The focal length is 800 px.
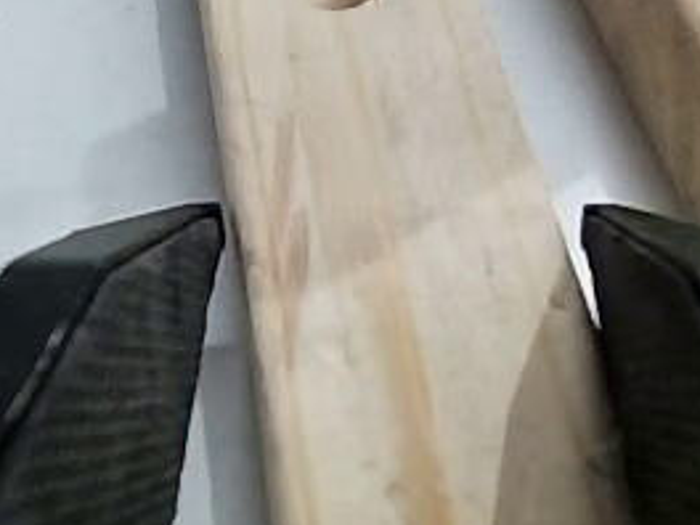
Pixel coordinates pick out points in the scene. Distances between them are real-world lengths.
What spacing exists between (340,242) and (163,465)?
3.0 centimetres

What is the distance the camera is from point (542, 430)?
83 mm

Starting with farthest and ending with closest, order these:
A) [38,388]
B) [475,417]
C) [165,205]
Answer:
[165,205] > [475,417] > [38,388]

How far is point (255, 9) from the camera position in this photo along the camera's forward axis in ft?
0.332

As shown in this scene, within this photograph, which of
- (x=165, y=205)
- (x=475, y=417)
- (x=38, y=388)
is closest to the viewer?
(x=38, y=388)

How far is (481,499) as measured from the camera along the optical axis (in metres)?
0.081

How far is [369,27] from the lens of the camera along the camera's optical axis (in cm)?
10.0

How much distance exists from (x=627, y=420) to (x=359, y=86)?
4.9cm

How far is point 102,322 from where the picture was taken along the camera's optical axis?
7.3 centimetres

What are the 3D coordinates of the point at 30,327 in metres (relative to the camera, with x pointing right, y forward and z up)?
(-0.026, 0.067, -0.005)

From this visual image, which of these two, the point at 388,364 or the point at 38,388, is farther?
the point at 388,364

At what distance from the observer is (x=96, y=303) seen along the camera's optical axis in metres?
0.072

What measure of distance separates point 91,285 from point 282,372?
0.074ft

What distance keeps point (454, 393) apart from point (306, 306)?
1.8 cm

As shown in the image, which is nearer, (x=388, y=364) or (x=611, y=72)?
(x=388, y=364)

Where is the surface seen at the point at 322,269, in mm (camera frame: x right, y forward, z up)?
(-3, 90, -1)

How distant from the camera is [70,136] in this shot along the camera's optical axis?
11.8cm

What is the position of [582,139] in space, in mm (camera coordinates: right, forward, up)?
(34, 113, 18)

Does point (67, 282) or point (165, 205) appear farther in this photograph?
point (165, 205)

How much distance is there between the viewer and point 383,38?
0.325 ft

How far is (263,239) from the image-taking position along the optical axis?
9.1cm

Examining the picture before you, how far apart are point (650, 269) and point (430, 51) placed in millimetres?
39

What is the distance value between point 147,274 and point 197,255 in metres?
0.012
